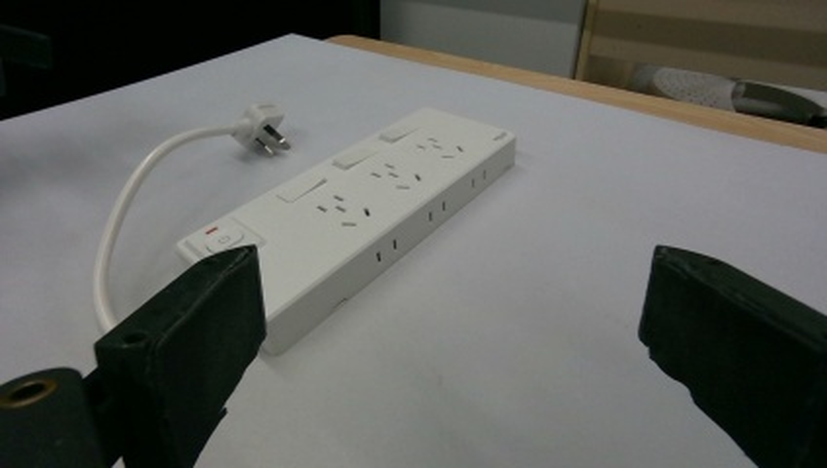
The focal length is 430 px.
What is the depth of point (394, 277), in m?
0.230
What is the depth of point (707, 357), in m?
0.076
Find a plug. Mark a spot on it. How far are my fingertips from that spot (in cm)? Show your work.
Where the fingertips would meet: at (446, 258), depth ≈ 11.2 cm
Plug: at (256, 135), depth ≈ 33.4 cm
Forward = object depth - fingertip depth = 33.4 - 11.2 = 22.2 cm
Right of the fingertips ≈ -13.2 cm
Down from the fingertips ≈ -8.4 cm
Total distance = √(forward² + right² + down²) = √(22.2² + (-13.2)² + (-8.4)²) = 27.2 cm
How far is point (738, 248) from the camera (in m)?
0.231
